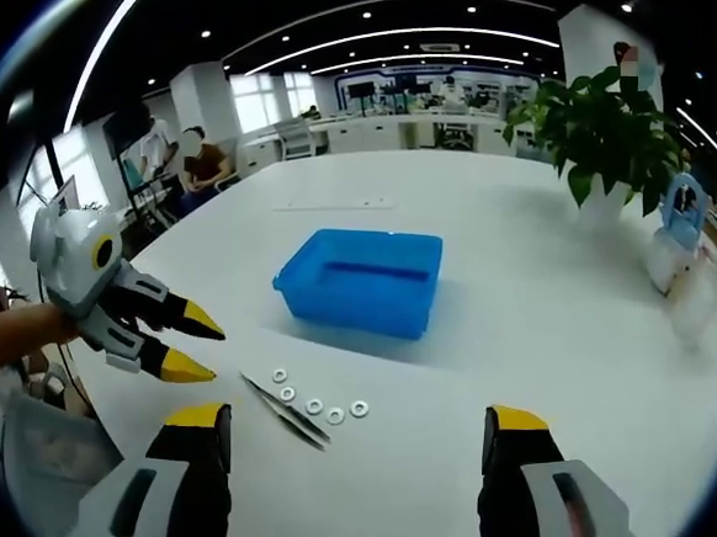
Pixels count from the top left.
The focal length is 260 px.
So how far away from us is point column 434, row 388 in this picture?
0.205 m
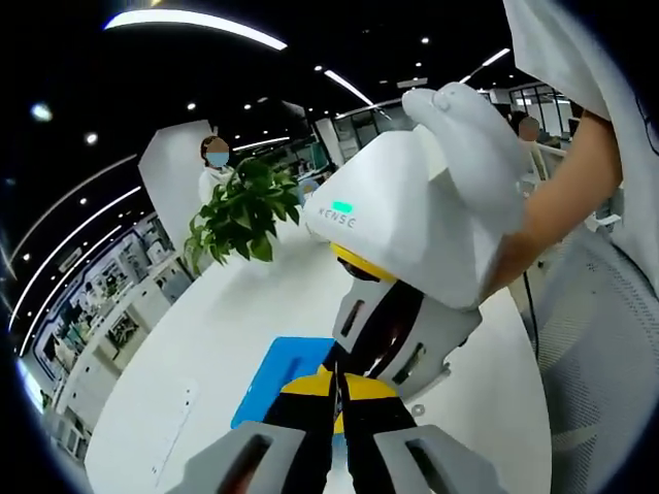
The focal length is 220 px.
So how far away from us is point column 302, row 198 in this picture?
0.640 m
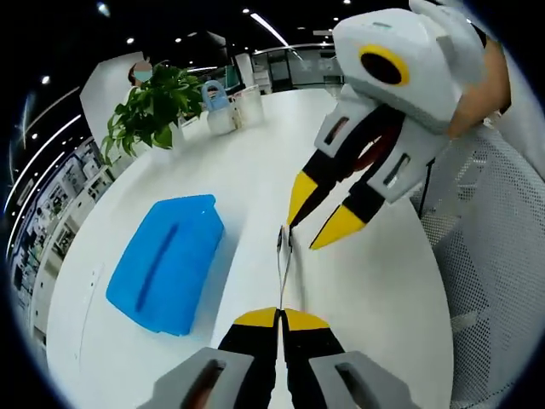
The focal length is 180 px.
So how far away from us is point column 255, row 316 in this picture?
0.088 m
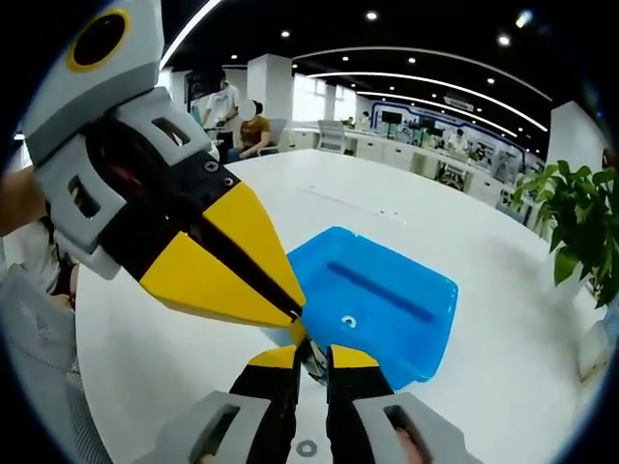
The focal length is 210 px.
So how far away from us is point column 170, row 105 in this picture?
0.065 m
